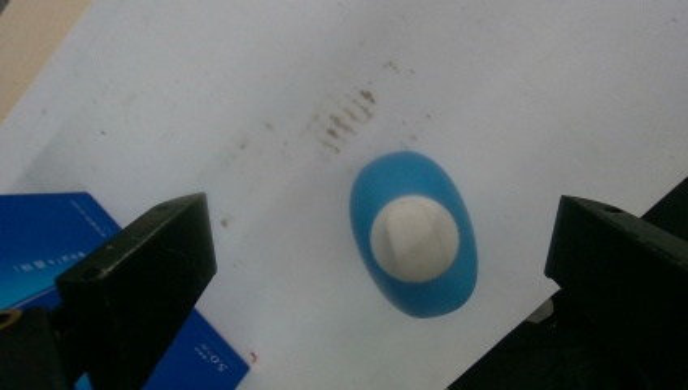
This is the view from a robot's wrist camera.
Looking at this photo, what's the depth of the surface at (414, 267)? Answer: Roughly 0.129 metres.
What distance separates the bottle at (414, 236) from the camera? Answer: Roughly 0.127 metres.
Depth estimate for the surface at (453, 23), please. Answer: Roughly 0.298 metres.
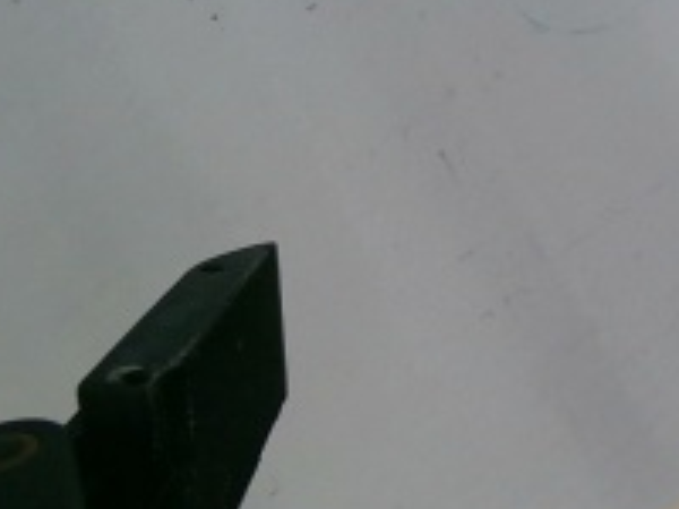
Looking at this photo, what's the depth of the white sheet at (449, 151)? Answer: Roughly 0.314 metres.
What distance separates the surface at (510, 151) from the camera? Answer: Roughly 0.311 metres.
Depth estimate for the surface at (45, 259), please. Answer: Roughly 0.329 metres.
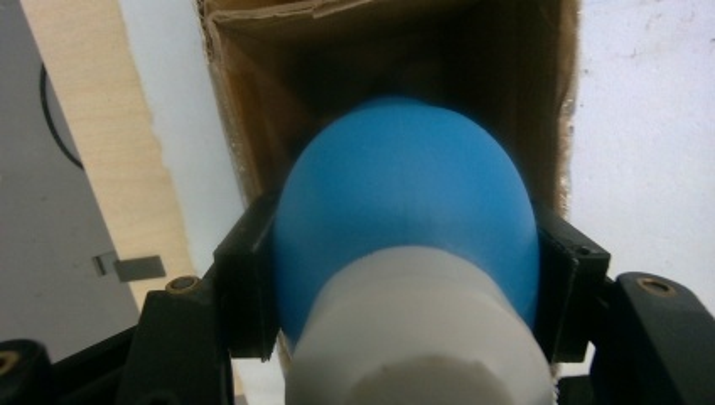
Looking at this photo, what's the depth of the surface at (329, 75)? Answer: Roughly 0.258 metres.
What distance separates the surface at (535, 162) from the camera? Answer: Roughly 0.118 metres.
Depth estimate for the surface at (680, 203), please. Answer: Roughly 0.273 metres.
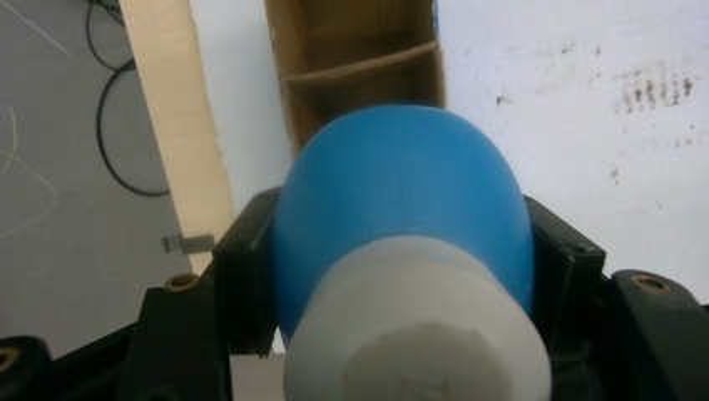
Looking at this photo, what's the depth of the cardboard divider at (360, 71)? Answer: Roughly 0.225 metres.
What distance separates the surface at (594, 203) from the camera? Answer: Roughly 0.385 metres.
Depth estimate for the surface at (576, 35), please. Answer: Roughly 0.352 metres.
